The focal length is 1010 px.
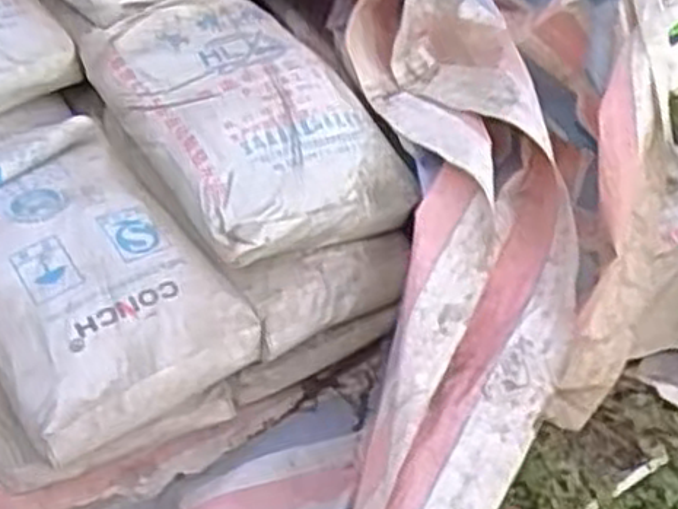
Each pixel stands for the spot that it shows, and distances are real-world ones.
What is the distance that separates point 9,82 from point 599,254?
1064 mm

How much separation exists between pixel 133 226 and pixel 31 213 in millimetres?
163

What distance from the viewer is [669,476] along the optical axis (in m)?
1.90

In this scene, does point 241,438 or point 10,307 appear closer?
point 10,307

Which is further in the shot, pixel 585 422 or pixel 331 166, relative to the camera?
pixel 585 422

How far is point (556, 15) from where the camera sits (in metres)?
1.90

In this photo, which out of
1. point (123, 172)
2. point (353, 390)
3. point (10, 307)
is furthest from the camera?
point (353, 390)

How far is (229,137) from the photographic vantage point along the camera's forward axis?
1633 millimetres

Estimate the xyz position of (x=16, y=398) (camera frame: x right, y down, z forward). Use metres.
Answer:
(-0.481, 0.216, 1.509)

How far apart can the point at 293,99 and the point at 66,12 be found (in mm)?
469

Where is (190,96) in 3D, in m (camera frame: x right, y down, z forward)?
(-0.249, -0.263, 1.694)

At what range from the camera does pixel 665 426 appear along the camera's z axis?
198.4 centimetres

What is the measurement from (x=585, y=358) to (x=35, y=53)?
111.8 cm

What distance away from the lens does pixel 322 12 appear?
191.2 centimetres

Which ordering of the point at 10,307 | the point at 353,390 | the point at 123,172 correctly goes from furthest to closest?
the point at 353,390
the point at 123,172
the point at 10,307

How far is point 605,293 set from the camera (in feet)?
5.92

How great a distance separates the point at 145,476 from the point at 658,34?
1143 mm

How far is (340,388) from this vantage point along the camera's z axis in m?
1.89

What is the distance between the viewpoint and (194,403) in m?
1.64

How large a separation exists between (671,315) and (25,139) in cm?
136.0

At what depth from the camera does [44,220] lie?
1.62 m

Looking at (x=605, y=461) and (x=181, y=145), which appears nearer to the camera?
(x=181, y=145)

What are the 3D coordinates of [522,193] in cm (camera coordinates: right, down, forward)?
(32.2, -10.7, 178.4)
